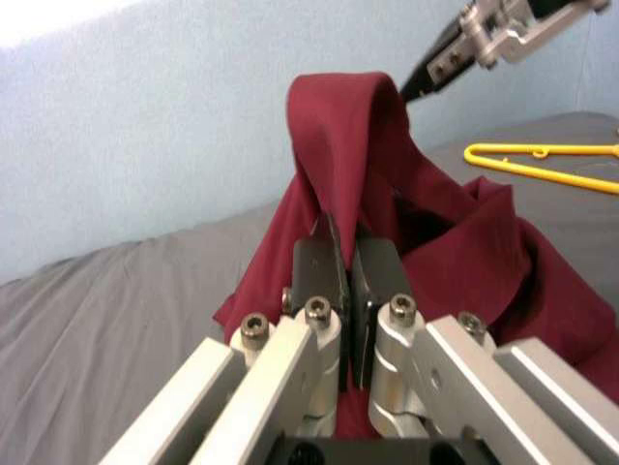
distance camera the spot at pixel (46, 407)
(in cm)
=> 37.4 cm
Given the spot at pixel (164, 417) and the spot at pixel (352, 243), return the one farther from the camera.
=> the spot at pixel (352, 243)
From this vantage point, how far off is the spot at pixel (391, 346)? (in cm)
=> 8.7 cm
